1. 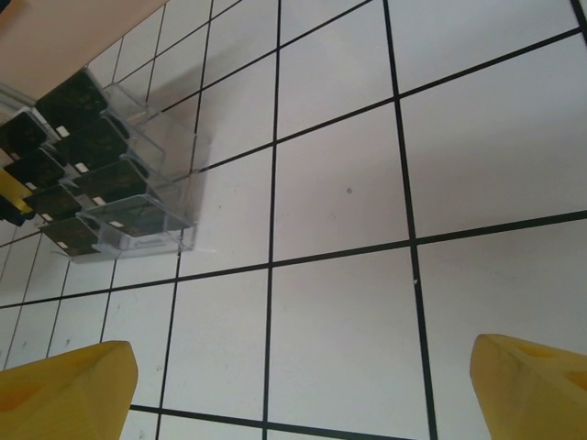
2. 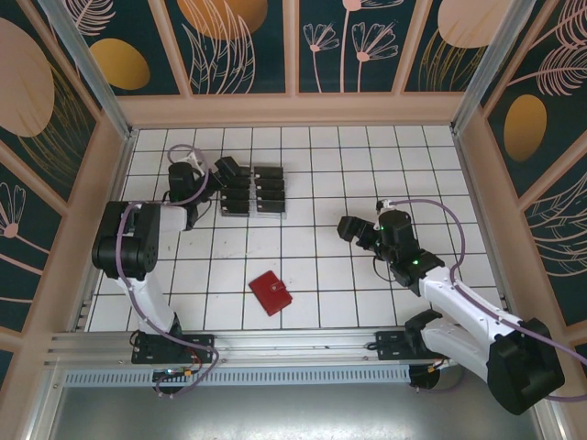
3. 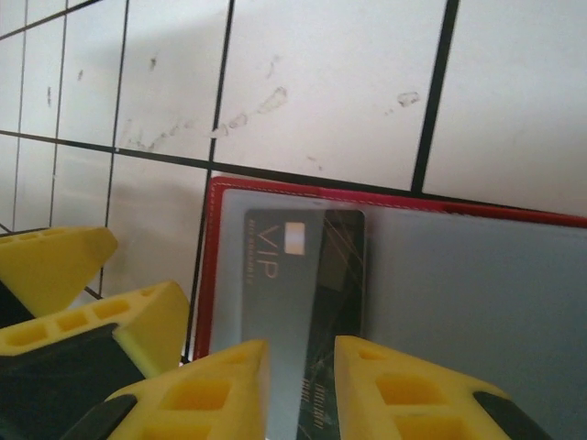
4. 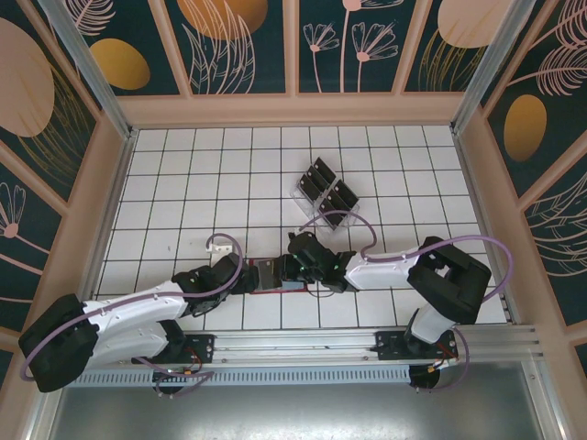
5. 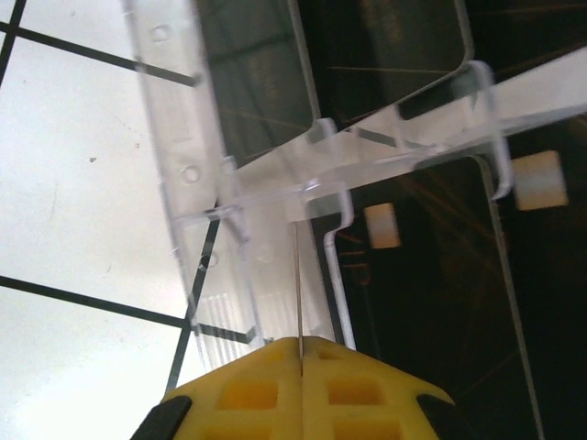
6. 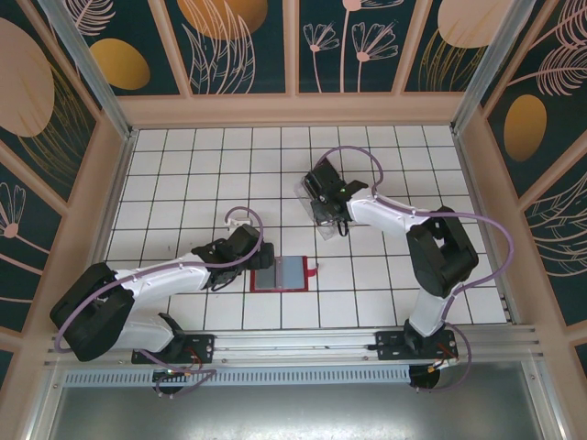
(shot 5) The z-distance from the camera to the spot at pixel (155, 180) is 152 millimeters.
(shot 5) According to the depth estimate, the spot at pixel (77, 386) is 148 millimeters from the camera.
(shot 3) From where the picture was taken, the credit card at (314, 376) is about 124 millimeters away.
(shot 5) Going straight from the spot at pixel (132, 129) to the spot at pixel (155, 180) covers 23 millimeters.
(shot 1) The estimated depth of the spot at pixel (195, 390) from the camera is 258 millimeters.
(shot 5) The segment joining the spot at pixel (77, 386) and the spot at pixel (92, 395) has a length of 7 millimeters.
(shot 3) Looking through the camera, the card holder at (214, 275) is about 168 millimeters away.
